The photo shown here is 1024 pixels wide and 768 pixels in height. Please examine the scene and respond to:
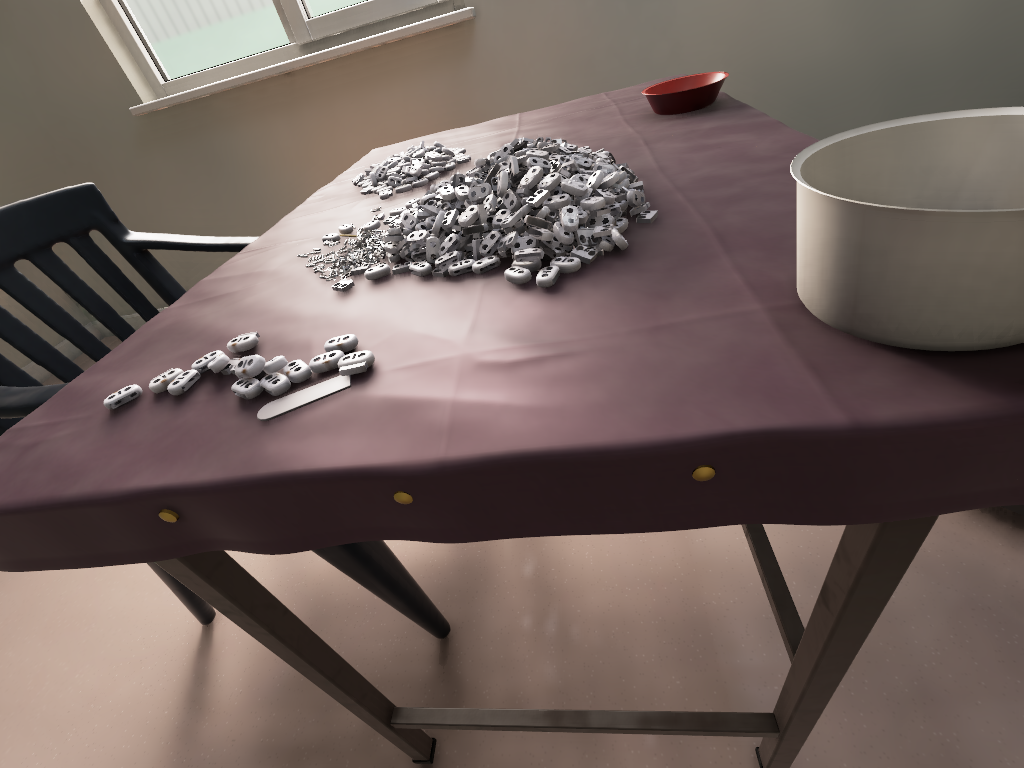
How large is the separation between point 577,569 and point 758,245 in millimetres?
770

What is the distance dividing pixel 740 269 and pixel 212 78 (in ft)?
7.670

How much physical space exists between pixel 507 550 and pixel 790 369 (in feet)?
2.844

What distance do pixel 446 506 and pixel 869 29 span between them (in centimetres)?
216.4

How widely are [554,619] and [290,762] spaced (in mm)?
495

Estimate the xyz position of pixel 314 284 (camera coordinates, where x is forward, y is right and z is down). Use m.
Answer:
(0.416, -0.180, -0.091)

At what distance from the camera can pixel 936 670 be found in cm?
67.0

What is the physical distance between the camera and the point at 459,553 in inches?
39.29

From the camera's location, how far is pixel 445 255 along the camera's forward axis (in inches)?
14.46

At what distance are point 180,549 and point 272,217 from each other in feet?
7.199

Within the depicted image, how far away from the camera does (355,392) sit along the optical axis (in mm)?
262

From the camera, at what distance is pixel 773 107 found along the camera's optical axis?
5.483 ft

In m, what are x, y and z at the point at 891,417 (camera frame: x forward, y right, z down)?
(0.172, 0.143, 0.013)

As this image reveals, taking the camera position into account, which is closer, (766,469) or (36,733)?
(766,469)

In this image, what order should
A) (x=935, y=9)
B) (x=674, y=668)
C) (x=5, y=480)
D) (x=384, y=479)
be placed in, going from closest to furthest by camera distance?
(x=384, y=479), (x=5, y=480), (x=674, y=668), (x=935, y=9)

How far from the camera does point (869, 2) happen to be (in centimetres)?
147.3

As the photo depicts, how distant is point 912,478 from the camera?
0.181 metres

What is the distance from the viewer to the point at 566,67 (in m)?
1.641

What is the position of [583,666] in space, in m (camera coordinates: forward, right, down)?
(0.776, 0.121, 0.479)

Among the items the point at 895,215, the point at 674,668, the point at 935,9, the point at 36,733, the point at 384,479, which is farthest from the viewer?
the point at 935,9

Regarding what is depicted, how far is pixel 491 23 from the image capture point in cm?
157.8

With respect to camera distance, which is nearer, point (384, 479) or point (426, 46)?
point (384, 479)

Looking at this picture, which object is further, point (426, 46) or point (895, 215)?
point (426, 46)
